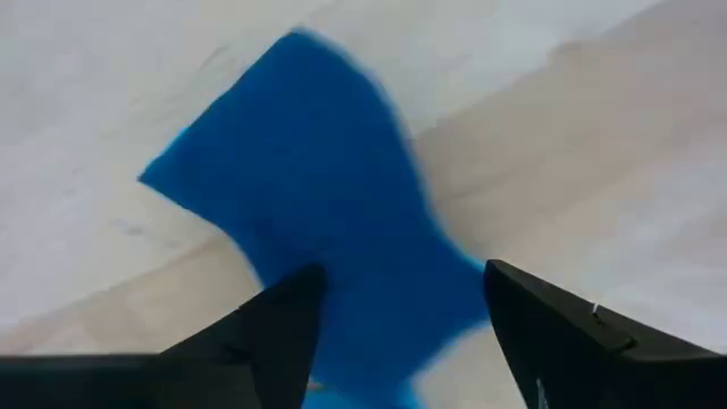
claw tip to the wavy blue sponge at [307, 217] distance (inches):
1.3
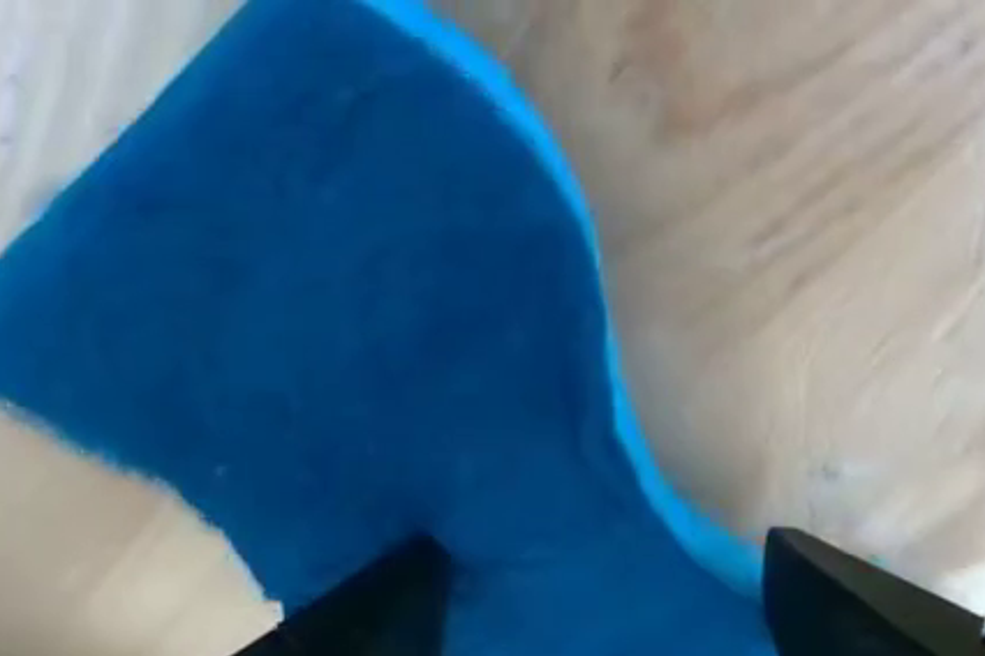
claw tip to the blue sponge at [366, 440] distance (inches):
1.5
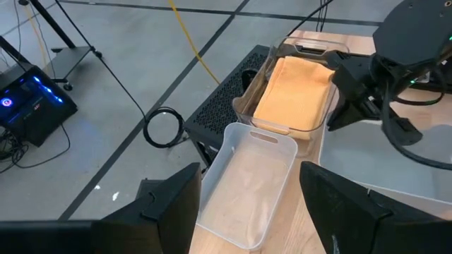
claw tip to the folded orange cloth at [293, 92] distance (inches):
17.2
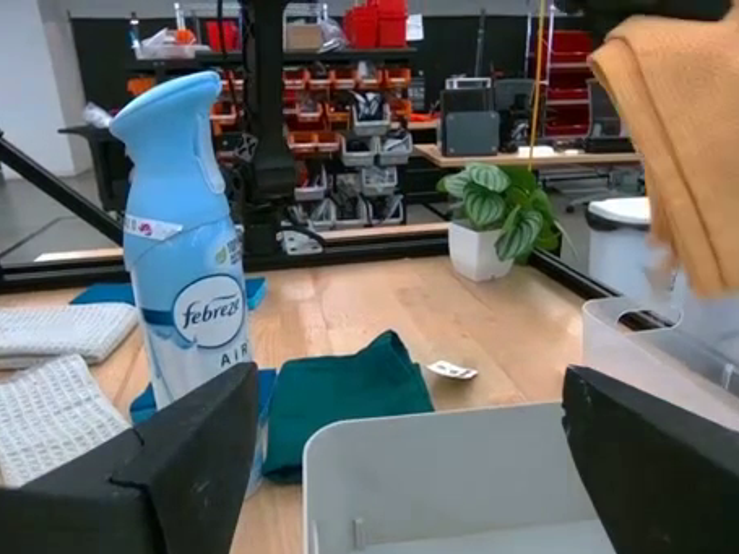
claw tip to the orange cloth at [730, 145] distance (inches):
11.1
